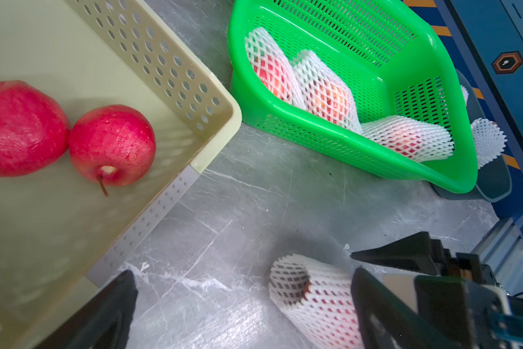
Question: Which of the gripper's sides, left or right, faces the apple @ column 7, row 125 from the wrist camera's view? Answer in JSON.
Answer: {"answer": "left"}

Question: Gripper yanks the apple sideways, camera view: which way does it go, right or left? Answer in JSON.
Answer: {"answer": "right"}

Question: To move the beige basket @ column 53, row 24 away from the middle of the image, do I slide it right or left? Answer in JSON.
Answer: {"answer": "left"}

